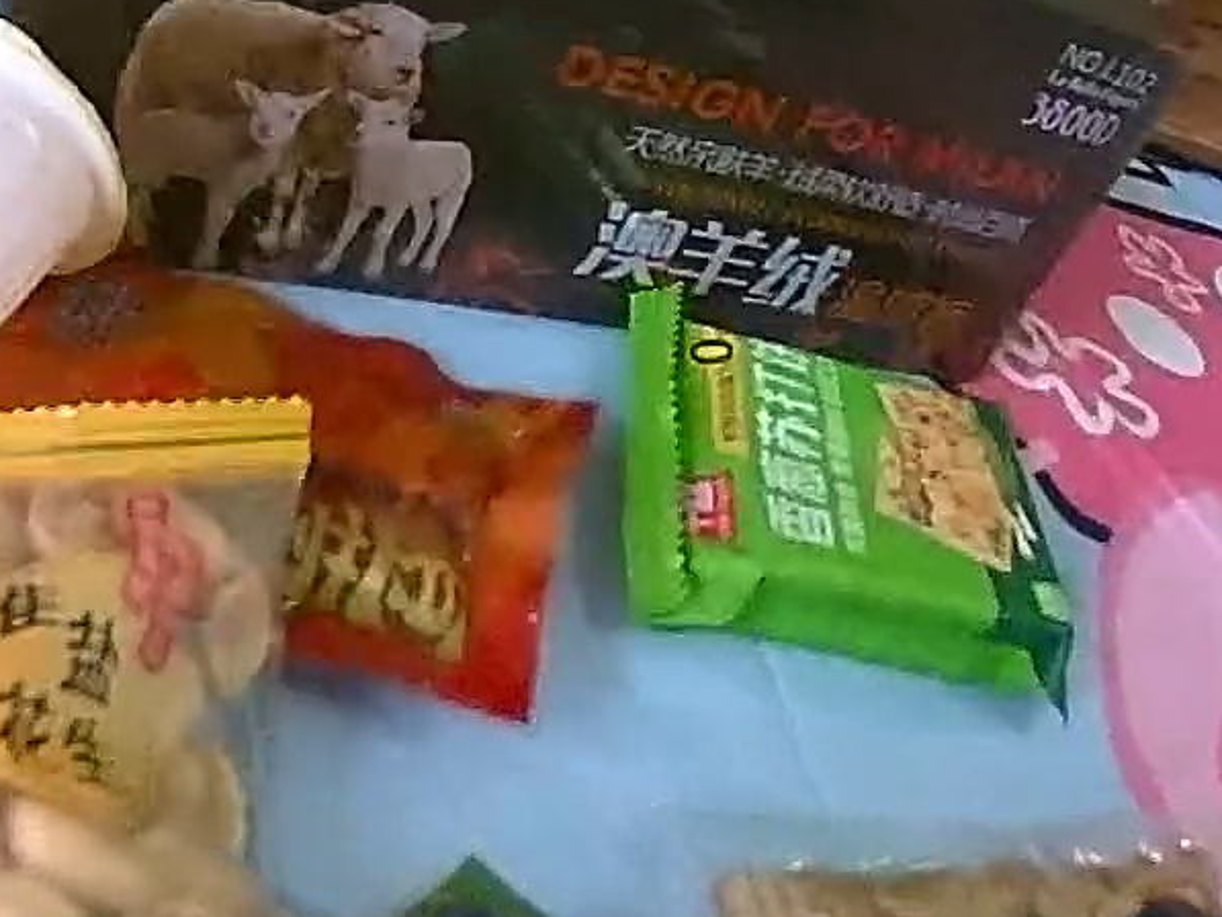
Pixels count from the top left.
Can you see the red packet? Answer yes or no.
yes
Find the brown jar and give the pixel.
There isn't a brown jar in this view.
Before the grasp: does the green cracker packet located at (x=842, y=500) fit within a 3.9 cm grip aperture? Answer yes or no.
no
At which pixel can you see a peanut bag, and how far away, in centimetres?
(x=64, y=727), 13.6 cm
